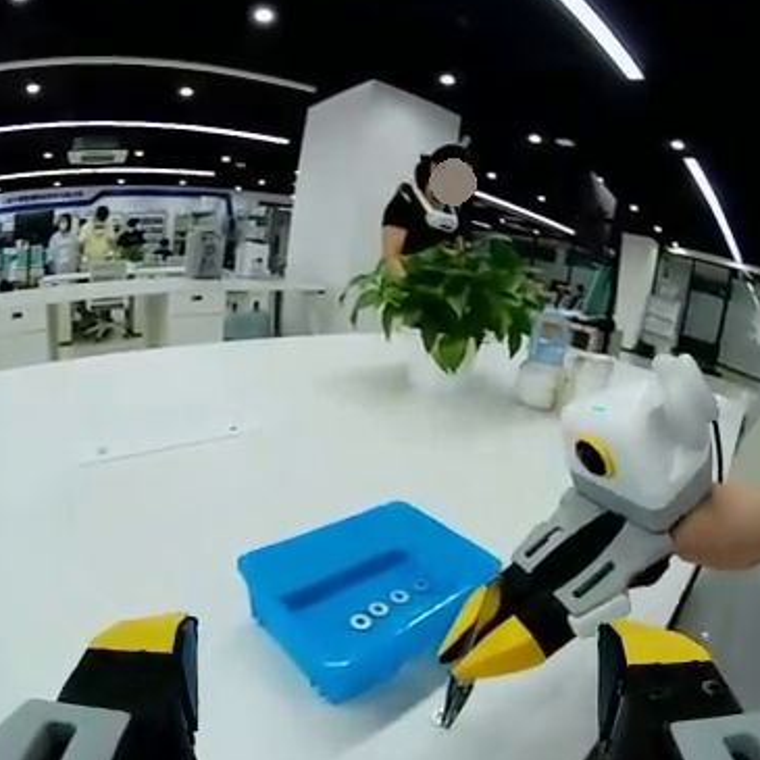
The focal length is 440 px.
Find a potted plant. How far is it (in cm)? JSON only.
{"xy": [465, 296], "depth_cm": 76.3}
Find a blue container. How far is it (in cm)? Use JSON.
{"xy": [363, 594], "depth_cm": 34.1}
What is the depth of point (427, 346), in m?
0.832
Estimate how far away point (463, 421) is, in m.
0.771
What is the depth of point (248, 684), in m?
0.240
